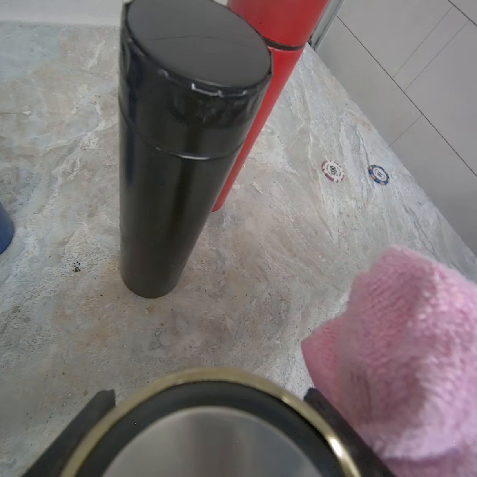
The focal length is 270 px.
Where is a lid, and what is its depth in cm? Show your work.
Position in the image: (192, 35)
Opposite edges: (128, 8), (270, 69)
Size in the image = √((270 − 128)² + (69 − 8)²) = 155 px
True size ≈ 5.8 cm
Distance from the camera = focal length × true size / size in the image = 270 × 5.8 / 155 = 10.1 cm
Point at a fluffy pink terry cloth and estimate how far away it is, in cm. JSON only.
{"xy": [454, 386], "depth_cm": 7.1}
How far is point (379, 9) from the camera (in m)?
0.537
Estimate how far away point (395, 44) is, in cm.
52.8
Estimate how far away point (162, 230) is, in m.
0.172
